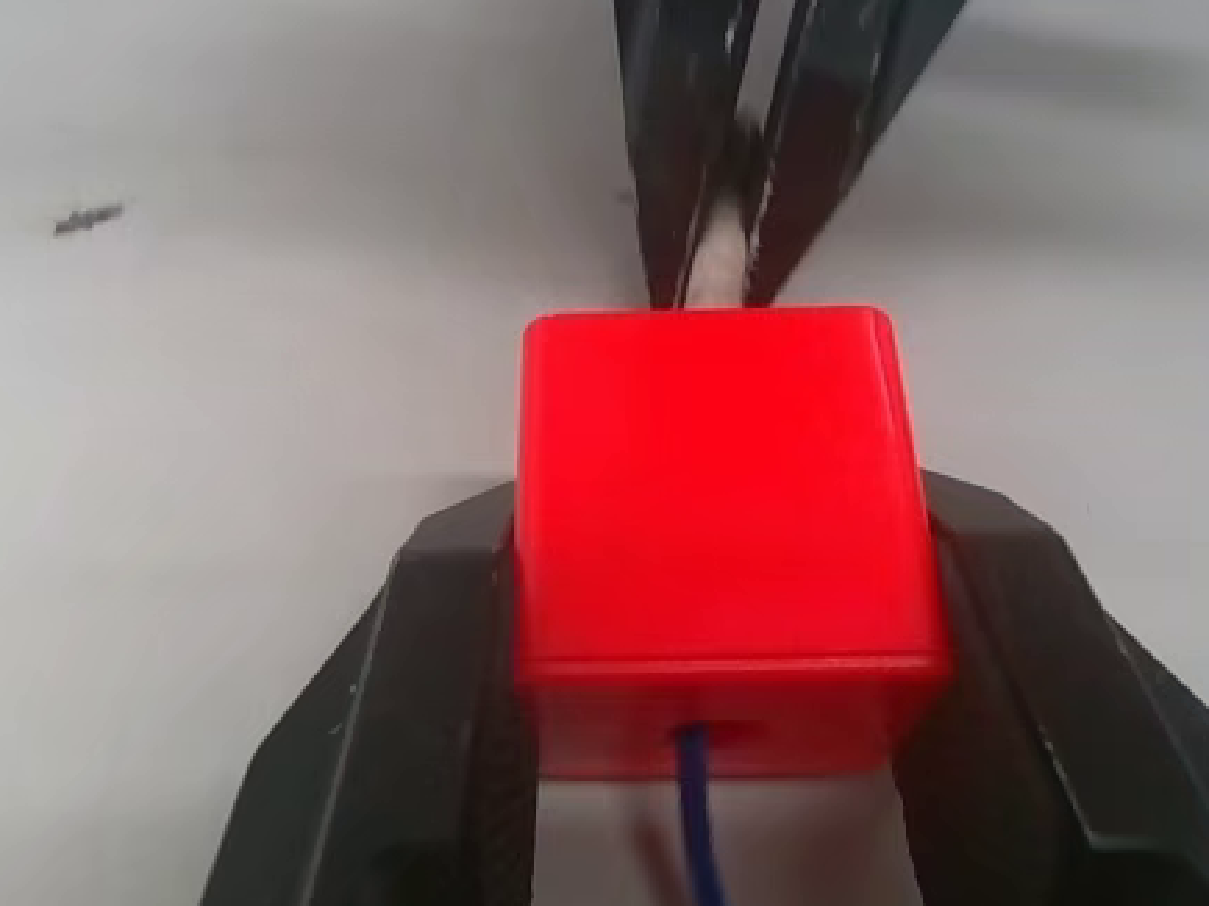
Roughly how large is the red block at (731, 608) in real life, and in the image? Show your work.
Actual size: about 3.6 cm
Endpoints: (726, 313), (735, 774)
Size in pixels = sqrt((735 - 726)^2 + (774 - 313)^2) = 461 px
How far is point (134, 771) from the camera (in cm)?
8.8
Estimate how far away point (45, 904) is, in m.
0.083
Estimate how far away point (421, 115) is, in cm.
12.6
